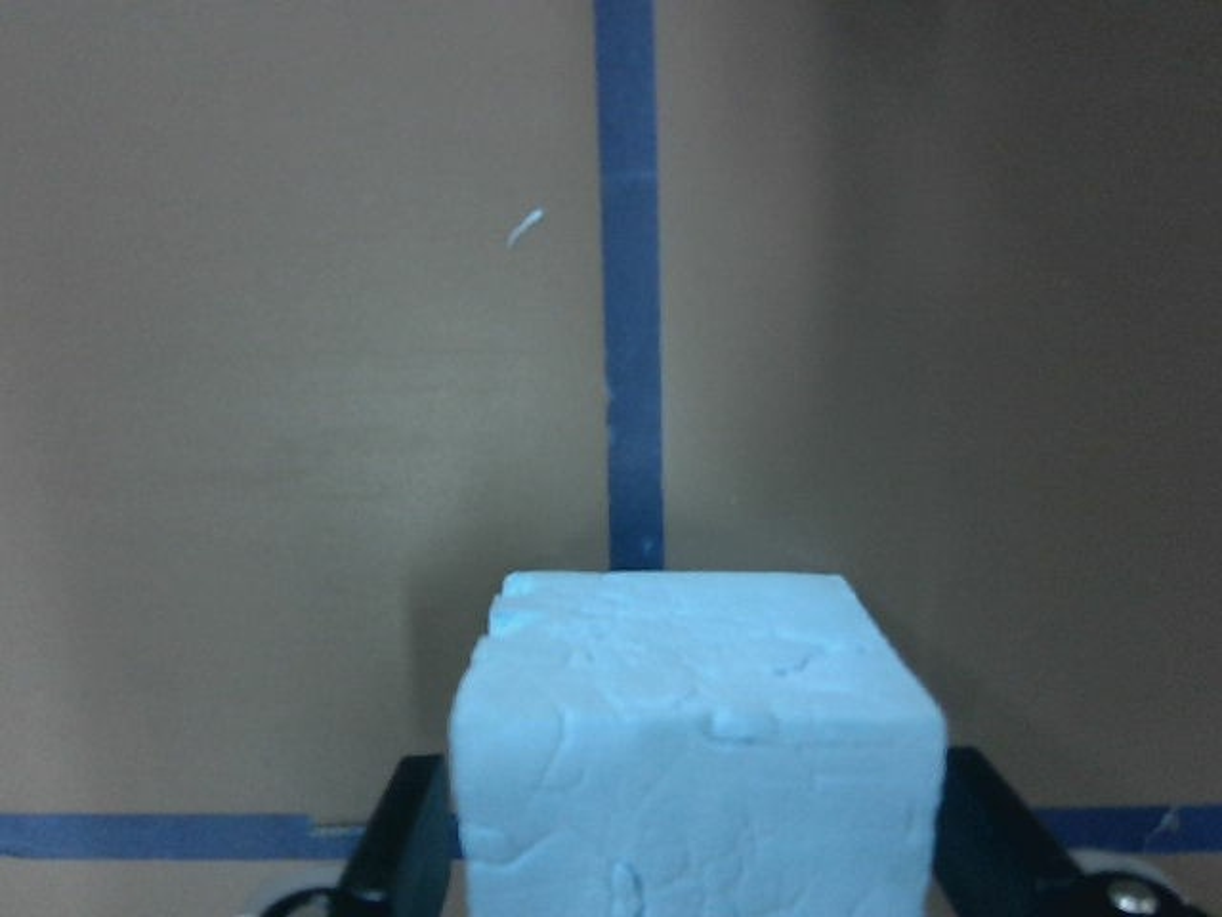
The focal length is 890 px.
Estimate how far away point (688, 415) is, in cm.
15.7
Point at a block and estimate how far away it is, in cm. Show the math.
Location: (680, 744)
Edges: (451, 744), (944, 744)
Span in the image = 944 - 451 = 493 px
Real span ~ 5.7 cm
Depth = focal length * real span / span in the image = 890 * 5.7 / 493 = 10.3 cm
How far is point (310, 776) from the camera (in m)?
0.17
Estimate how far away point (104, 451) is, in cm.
16.0
